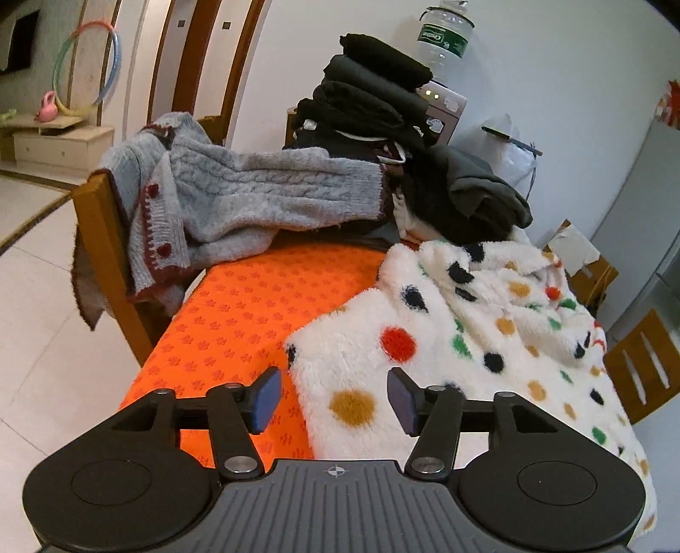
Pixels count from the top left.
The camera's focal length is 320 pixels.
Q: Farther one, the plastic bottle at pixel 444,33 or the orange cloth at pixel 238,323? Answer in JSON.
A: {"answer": "plastic bottle"}
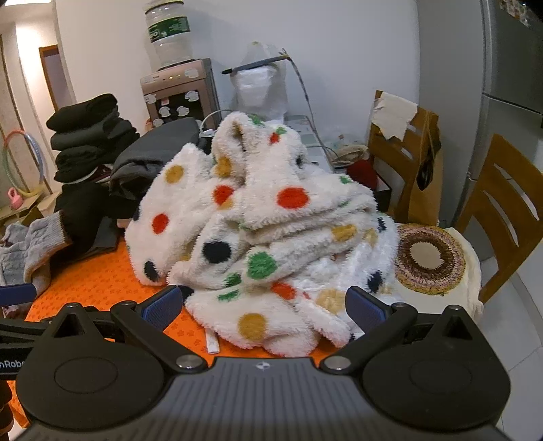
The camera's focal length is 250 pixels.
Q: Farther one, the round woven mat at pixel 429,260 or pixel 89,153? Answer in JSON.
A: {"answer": "round woven mat at pixel 429,260"}
